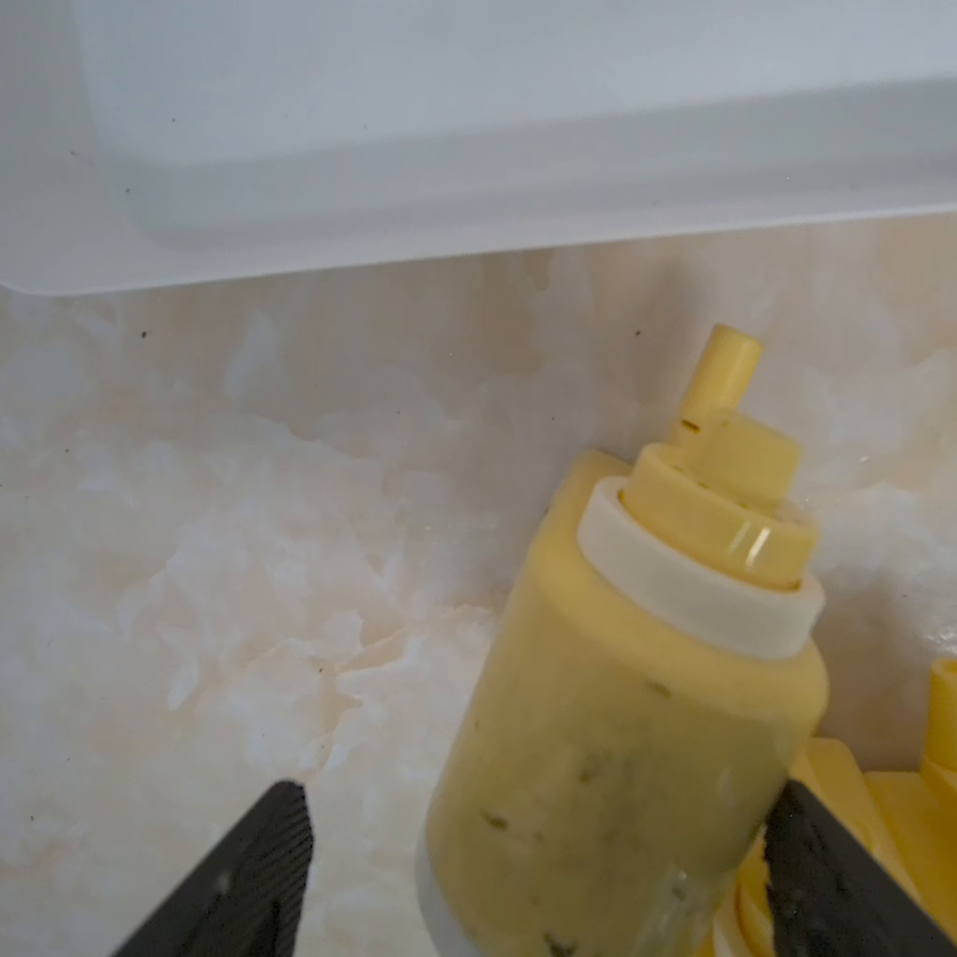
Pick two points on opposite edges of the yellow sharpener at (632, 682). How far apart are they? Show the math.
True size ≈ 4.2 cm
Edges: (504, 615), (791, 766)
Size in pixels = √((791 − 504)² + (766 − 615)²) = 324 px
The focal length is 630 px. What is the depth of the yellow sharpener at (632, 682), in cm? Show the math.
Distance from the camera = focal length × true size / size in pixels = 630 × 4.2 / 324 = 8.2 cm
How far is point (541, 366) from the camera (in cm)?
15.2
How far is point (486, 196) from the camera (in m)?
0.14
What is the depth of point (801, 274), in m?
0.14
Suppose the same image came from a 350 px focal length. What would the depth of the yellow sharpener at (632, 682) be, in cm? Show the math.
Distance from the camera = focal length × true size / size in pixels = 350 × 4.2 / 324 = 4.5 cm
